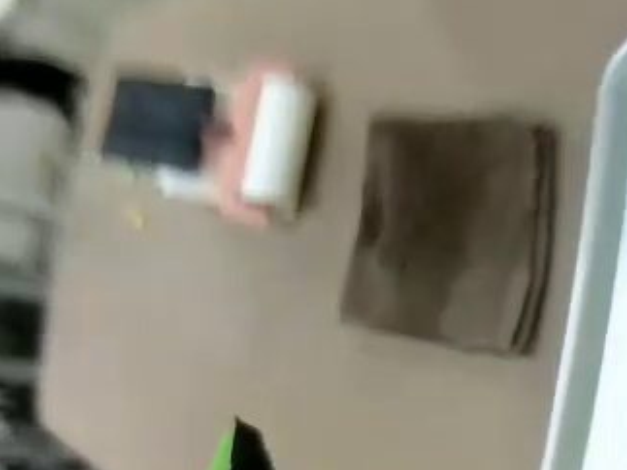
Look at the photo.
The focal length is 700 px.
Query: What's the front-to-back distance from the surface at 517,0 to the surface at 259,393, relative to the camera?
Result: around 13.1 cm
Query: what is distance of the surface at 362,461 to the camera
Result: around 51.9 cm
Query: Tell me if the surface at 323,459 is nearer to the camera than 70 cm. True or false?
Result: true
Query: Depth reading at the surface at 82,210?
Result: around 91.9 cm
